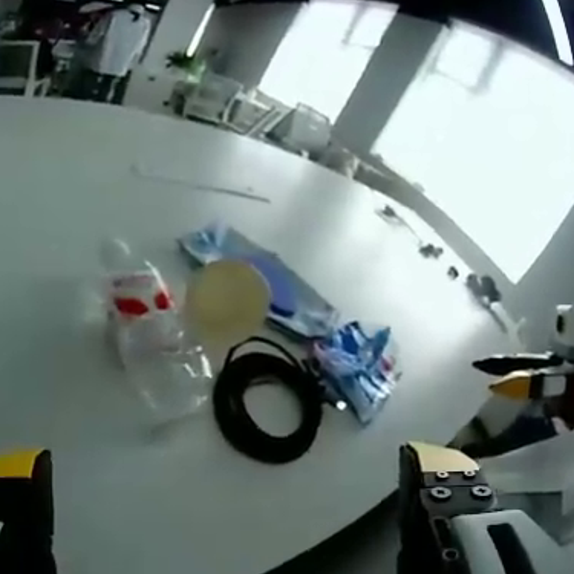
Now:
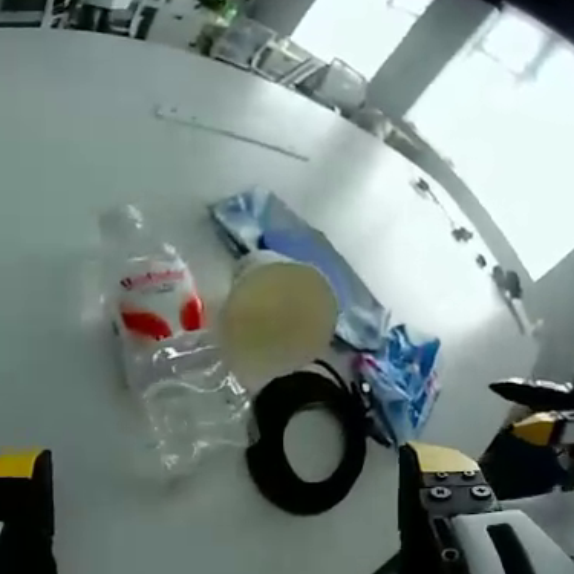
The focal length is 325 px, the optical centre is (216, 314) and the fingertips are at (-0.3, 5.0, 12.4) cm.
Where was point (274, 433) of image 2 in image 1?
[237, 397]
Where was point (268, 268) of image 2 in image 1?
[213, 266]
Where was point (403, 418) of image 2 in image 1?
[355, 387]
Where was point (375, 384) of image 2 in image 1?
[326, 362]
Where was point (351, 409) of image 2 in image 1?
[305, 381]
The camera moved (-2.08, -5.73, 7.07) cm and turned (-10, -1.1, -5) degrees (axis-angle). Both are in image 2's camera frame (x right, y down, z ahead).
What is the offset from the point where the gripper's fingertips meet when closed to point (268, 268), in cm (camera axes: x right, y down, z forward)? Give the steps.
In image 1: (213, 266)
Lens distortion: small
Without the rotation = (213, 266) rotated by (10, 1.1, 5) degrees = (226, 206)
Disparity in y = 206 - 268 = -62 px
Pixels from centre = 206 - 314 = -108 px
Depth = (focal length * move down - pixels from centre * move ahead) / disparity = (325 * (-5.73) - (-108) * 7.07) / (-62) = (-1862.25 - (-763.56)) / (-62) = -1098.69 / (-62) = 17.7 cm
Right of the camera = (x - centre x) * depth / focal length = (268 - 216) * 17.7 / 325 = 2.8 cm
Down from the camera = (y - centre y) * depth / focal length = (268 - 314) * 17.7 / 325 = -2.5 cm
Offset = (right, down, depth) - fingertips = (2.8, -2.5, 17.7) - (-0.3, 5.0, 12.4) = (3.1, -7.5, 5.3) cm
Would closing now pinch that exact spot? no
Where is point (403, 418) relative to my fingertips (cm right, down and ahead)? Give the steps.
In image 1: (355, 387)
Lens distortion: too large to triangulate
Depth ≈ 24.8 cm
Right of the camera ≈ 16.9 cm
Down from the camera ≈ 9.4 cm
Offset = (right, down, depth) - fingertips = (16.9, 9.4, 24.8) - (-0.3, 5.0, 12.4) = (17.2, 4.4, 12.4) cm
Would closing now pinch that exact spot? no
